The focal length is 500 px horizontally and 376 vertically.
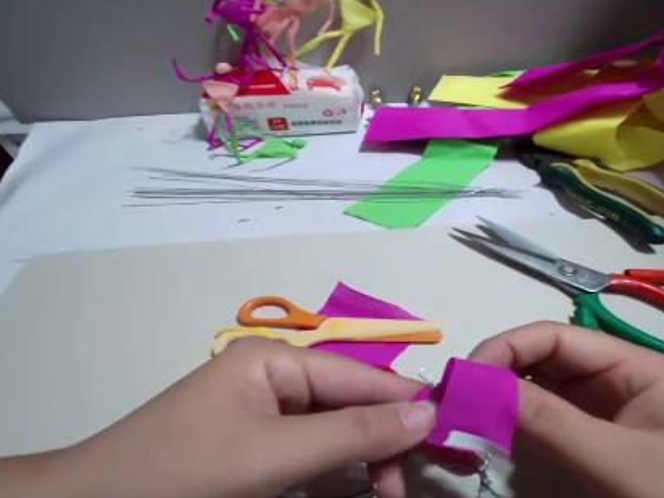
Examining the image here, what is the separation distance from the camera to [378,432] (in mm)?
155

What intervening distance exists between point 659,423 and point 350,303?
7.46 inches

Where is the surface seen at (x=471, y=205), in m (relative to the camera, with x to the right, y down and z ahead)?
(0.117, -0.049, 0.409)

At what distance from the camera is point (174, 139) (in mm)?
571

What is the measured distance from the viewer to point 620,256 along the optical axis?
12.92 inches

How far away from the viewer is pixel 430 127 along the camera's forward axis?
1.539 feet

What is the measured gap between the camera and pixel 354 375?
17.8 centimetres

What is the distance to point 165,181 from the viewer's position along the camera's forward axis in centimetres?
50.2

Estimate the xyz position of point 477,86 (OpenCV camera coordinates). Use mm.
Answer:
(154, -230, 512)

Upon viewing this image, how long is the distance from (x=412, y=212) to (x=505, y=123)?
0.496 ft

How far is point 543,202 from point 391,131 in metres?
0.175

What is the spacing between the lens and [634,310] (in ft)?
0.956

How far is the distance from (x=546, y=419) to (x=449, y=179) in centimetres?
32.8

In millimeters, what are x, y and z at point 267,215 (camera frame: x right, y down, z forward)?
(-54, -38, 428)

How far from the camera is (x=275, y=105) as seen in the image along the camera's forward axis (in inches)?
20.12

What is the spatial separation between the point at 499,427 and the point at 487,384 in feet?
0.057

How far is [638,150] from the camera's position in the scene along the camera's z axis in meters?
0.411
